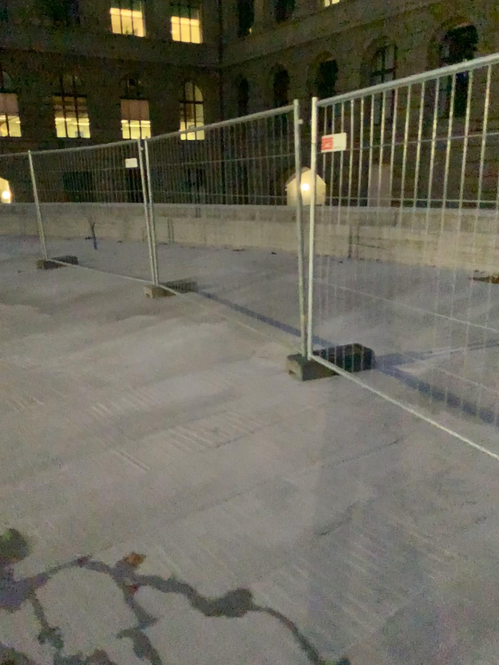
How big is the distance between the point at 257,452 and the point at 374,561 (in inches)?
41.5

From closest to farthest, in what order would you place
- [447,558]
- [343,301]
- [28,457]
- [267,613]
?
1. [267,613]
2. [447,558]
3. [28,457]
4. [343,301]

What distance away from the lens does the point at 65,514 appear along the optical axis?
253 cm

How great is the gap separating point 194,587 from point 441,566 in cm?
95

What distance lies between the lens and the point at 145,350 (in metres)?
4.81

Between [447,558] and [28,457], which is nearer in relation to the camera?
[447,558]

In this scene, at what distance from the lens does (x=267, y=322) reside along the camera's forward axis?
4.77 meters

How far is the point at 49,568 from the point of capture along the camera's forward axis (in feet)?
7.15

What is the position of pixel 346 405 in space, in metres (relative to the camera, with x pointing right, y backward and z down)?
(0.65, -3.66, 0.54)

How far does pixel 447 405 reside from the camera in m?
3.60

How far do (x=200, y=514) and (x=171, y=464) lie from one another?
500mm

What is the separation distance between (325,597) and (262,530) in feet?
1.53

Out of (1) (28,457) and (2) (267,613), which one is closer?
(2) (267,613)

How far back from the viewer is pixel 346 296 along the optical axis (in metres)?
3.65

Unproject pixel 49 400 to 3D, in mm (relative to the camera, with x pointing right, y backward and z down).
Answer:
(-1409, -3873, 530)

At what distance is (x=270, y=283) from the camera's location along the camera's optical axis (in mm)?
4602

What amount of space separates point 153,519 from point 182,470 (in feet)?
1.48

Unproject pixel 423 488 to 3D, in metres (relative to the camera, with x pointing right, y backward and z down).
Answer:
(0.85, -2.64, 0.79)

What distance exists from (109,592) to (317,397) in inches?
81.8

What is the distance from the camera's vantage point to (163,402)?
12.4 ft

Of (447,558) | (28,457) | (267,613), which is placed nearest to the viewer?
(267,613)

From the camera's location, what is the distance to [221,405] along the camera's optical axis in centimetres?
372

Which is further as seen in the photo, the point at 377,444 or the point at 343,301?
the point at 343,301
